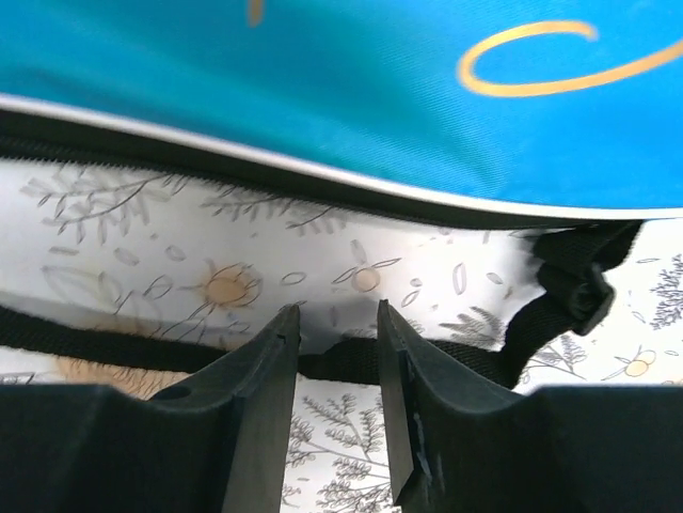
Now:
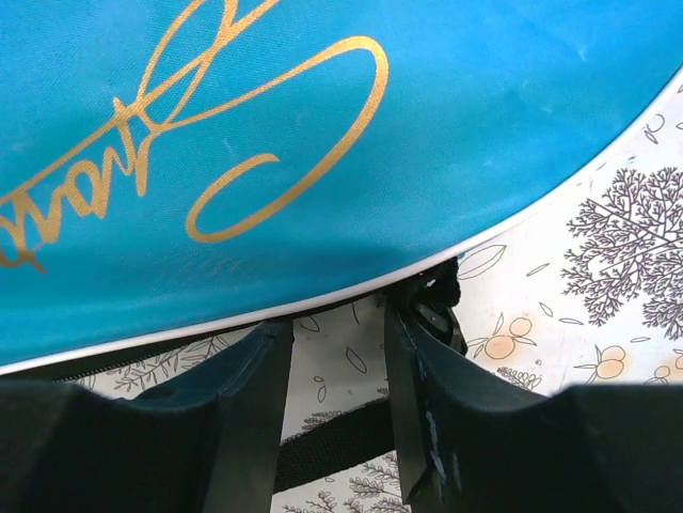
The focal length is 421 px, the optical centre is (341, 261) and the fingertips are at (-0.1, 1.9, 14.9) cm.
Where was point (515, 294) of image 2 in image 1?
[620, 275]
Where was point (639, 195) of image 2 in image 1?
out of view
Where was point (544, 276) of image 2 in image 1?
[648, 268]
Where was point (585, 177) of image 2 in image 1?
out of view
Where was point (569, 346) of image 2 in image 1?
[622, 337]
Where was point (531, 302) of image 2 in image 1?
[625, 288]
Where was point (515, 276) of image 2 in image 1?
[629, 259]
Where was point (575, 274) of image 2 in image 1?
[669, 277]
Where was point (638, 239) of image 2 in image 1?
out of view
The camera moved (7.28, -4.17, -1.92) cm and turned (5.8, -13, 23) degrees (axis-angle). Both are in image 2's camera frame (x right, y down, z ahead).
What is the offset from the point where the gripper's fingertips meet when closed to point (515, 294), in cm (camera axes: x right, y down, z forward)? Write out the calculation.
Match in image 1: (620, 275)
Lens distortion: small
Corrected for the turn = (620, 275) rotated by (-5.8, 13, -23) degrees = (768, 170)
Shift in x = 768 - 515 = 253 px
Pixels from centre = 768 - 341 = 427 px
Depth = (focal length · move right - pixels from centre · move ahead) / shift = (421 · 7.28 - 427 · (-1.92)) / 253 = (3064.88 - (-819.84)) / 253 = 3884.72 / 253 = 15.4 cm
Right of the camera = (x - centre x) · depth / focal length = (515 - 341) · 15.4 / 421 = 6.4 cm
Down from the camera = (y - centre y) · depth / focal length = (294 - 261) · 15.4 / 421 = 1.2 cm
From the fingertips = (right, down, depth) - fingertips = (6.4, 1.2, 15.4) - (-0.1, 1.9, 14.9) = (6.5, -0.7, 0.5) cm
Would the fingertips close on that exact spot? no
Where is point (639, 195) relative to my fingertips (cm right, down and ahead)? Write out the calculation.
Match in image 1: out of view, so can't triangulate
Depth ≈ 14.4 cm
Right of the camera ≈ 10.4 cm
Down from the camera ≈ -2.3 cm
From the fingertips = (right, down, depth) - fingertips = (10.4, -2.3, 14.4) - (-0.1, 1.9, 14.9) = (10.5, -4.2, -0.5) cm
Would the fingertips close on that exact spot? no
